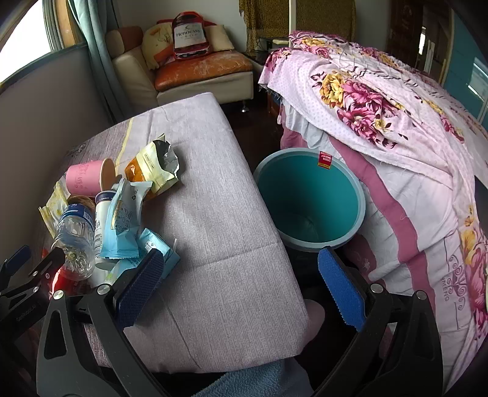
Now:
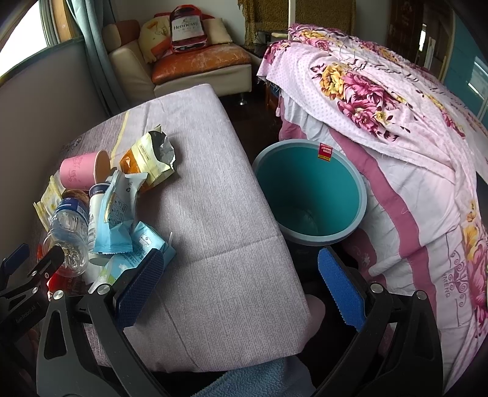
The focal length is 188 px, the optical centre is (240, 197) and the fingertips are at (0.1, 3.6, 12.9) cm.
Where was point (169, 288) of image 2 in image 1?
[173, 291]
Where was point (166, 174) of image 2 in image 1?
[171, 183]
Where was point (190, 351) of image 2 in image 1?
[192, 352]
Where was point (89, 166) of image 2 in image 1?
[95, 173]
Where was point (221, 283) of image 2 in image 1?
[223, 287]
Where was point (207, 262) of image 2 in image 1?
[210, 267]
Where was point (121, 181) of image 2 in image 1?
[127, 189]
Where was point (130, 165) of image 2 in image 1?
[134, 173]
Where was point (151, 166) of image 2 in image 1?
[155, 175]
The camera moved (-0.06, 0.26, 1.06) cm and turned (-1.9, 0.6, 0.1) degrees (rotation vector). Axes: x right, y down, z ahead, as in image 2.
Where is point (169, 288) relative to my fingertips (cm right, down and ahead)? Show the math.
Same point in image 1: (173, 291)
Lens distortion: too large to triangulate
Depth by eye ≈ 18.9 cm
Right of the camera ≈ -8.3 cm
Down from the camera ≈ 10.6 cm
Offset = (right, down, depth) - fingertips = (-8.3, 10.6, 18.9) - (0.1, 3.6, 12.9) = (-8.4, 7.0, 6.0) cm
Would closing now pinch that exact spot? no
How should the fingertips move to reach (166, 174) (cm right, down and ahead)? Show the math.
Same point in image 1: (171, 183)
Lens distortion: small
Without the rotation = (171, 183) rotated by (1.9, -0.6, -0.1) degrees = (169, 177)
Parallax in x = 169 - 166 = 3 px, too small to triangulate
Depth by eye ≈ 25.8 cm
Right of the camera ≈ -10.8 cm
Down from the camera ≈ -3.3 cm
Offset = (right, down, depth) - fingertips = (-10.8, -3.3, 25.8) - (0.1, 3.6, 12.9) = (-10.9, -6.9, 12.9) cm
Would closing now pinch that exact spot? no
